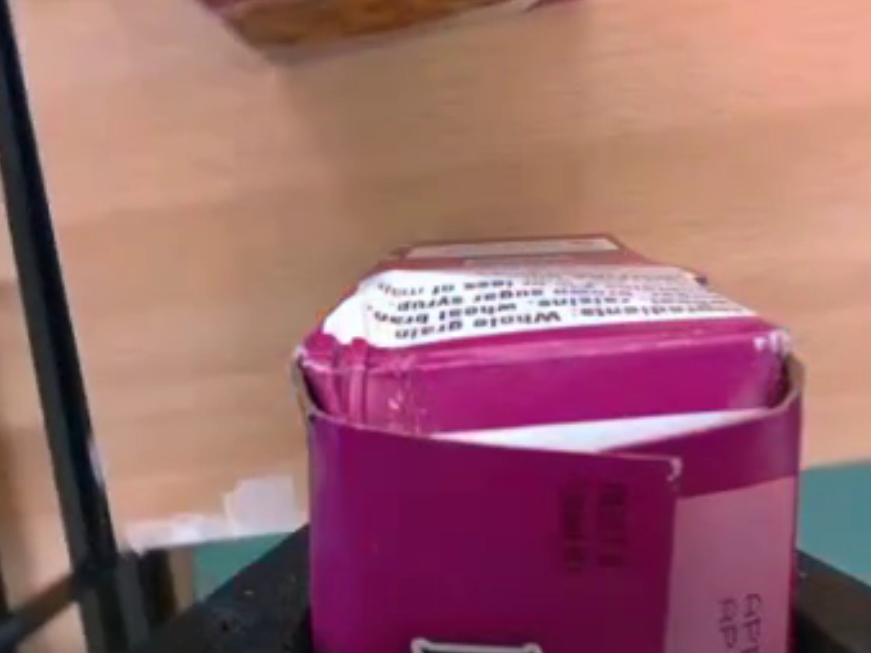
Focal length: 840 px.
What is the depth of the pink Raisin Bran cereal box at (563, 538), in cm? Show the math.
Actual span ≈ 3.9 cm
Opposite edges: (312, 538), (795, 538)
Span in pixels = 795 − 312 = 483 px
Depth = focal length × actual span ÷ span in pixels = 840 × 3.9 ÷ 483 = 6.8 cm
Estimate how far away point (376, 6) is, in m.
0.16
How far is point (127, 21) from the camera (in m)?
0.19
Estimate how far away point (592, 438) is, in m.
0.06
